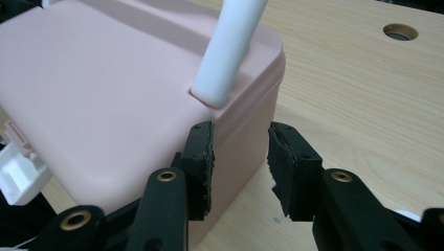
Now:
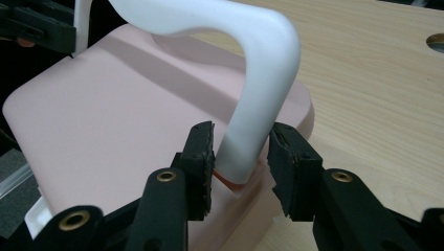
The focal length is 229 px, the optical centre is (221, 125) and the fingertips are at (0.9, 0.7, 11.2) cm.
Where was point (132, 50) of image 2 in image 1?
[107, 2]
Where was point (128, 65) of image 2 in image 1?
[103, 15]
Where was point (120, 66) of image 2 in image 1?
[95, 15]
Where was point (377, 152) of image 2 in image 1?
[340, 120]
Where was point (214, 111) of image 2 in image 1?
[187, 45]
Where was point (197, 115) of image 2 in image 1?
[174, 53]
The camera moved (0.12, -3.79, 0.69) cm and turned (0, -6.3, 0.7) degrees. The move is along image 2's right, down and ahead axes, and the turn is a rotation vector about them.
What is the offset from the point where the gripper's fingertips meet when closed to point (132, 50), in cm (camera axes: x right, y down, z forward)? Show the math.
Match in image 1: (107, 2)
Lens distortion: small
With the camera's turn undone = (107, 2) rotated by (0, 6.3, -0.7) degrees = (136, 9)
Disparity in y = 9 − 50 = -41 px
Pixels from centre = 9 − 125 = -116 px
Depth = (focal length × move down − pixels from centre × move ahead) ÷ disparity = (229 × (-3.79) − (-116) × 0.69) ÷ (-41) = (-867.91 − (-80.04)) ÷ (-41) = -787.87 ÷ (-41) = 19.2 cm
Right of the camera = (x − centre x) × depth ÷ focal length = (132 − 221) × 19.2 ÷ 229 = -7.5 cm
Down from the camera = (y − centre y) × depth ÷ focal length = (50 − 125) × 19.2 ÷ 229 = -6.3 cm
From the fingertips = (right, down, depth) − fingertips = (-7.5, -6.3, 19.2) − (0.9, 0.7, 11.2) = (-8.4, -7.0, 8.0) cm
Between the fingers? no
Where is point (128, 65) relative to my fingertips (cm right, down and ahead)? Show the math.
Match in image 1: (103, 15)
Lens distortion: small
With the camera's turn undone = (103, 15) rotated by (0, 6.3, -0.7) degrees = (132, 22)
Disparity in y = 22 − 65 = -43 px
Pixels from centre = 22 − 125 = -103 px
Depth = (focal length × move down − pixels from centre × move ahead) ÷ disparity = (229 × (-3.79) − (-103) × 0.69) ÷ (-43) = (-867.91 − (-71.07)) ÷ (-43) = -796.84 ÷ (-43) = 18.5 cm
Right of the camera = (x − centre x) × depth ÷ focal length = (128 − 221) × 18.5 ÷ 229 = -7.5 cm
Down from the camera = (y − centre y) × depth ÷ focal length = (65 − 125) × 18.5 ÷ 229 = -4.8 cm
From the fingertips = (right, down, depth) − fingertips = (-7.5, -4.8, 18.5) − (0.9, 0.7, 11.2) = (-8.4, -5.5, 7.3) cm
Between the fingers? no
